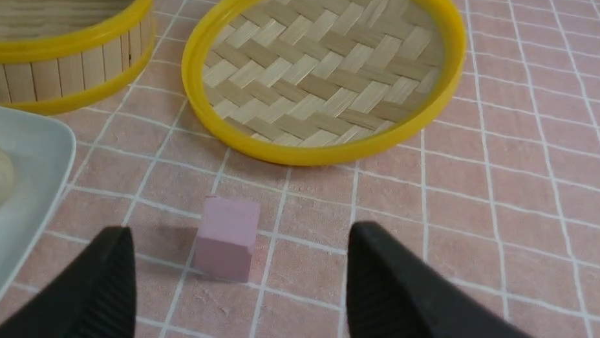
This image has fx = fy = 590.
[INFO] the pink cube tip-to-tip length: 2 inches
